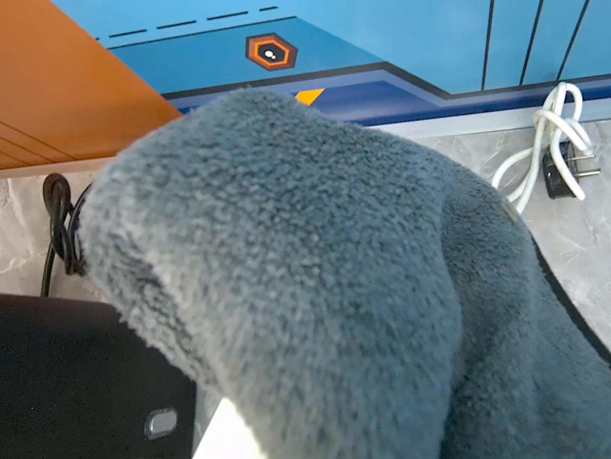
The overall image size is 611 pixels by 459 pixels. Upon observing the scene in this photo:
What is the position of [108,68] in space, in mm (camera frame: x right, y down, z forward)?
(-178, -142, 385)

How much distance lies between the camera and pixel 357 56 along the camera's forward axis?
33.7 centimetres

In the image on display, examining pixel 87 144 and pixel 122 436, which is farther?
pixel 87 144

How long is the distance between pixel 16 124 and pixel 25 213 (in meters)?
0.11

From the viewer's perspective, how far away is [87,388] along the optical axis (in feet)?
1.01

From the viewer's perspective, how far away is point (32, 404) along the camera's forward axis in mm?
275

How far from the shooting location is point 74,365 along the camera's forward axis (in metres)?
0.30

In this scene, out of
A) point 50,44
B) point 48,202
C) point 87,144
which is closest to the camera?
point 50,44

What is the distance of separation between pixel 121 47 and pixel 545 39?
0.37 meters

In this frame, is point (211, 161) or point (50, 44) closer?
point (211, 161)

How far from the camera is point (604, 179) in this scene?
30.7cm

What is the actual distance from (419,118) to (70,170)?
0.45m

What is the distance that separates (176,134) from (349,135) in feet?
0.10

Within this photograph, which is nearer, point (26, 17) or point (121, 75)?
point (26, 17)

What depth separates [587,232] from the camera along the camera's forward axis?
0.30 meters

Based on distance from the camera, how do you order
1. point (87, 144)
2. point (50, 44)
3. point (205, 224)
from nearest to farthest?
point (205, 224), point (50, 44), point (87, 144)

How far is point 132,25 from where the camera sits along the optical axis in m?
0.33

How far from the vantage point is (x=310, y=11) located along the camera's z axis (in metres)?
0.29

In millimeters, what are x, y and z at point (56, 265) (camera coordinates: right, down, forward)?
(-272, 34, 502)

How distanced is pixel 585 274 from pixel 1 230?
65.7 centimetres

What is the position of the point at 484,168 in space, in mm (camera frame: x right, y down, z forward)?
(180, -56, 351)

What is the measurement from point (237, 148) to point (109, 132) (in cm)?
48.6

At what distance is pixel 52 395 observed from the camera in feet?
0.94
